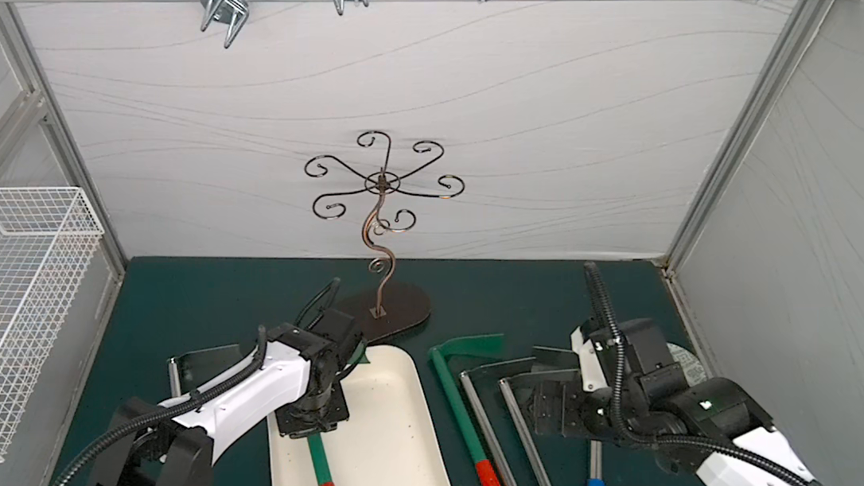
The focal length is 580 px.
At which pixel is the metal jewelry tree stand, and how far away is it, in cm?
(380, 180), 90.9 cm
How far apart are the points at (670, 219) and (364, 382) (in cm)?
72.0
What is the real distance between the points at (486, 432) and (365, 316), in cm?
32.2
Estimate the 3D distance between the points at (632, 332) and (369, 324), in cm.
61.6
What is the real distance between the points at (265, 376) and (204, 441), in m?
0.12
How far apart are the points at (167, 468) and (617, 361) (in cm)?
43.2
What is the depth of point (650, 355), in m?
0.57
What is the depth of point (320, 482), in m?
0.85
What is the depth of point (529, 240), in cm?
123.3
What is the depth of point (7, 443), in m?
0.61
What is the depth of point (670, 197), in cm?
115.0
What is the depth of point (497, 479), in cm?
91.7
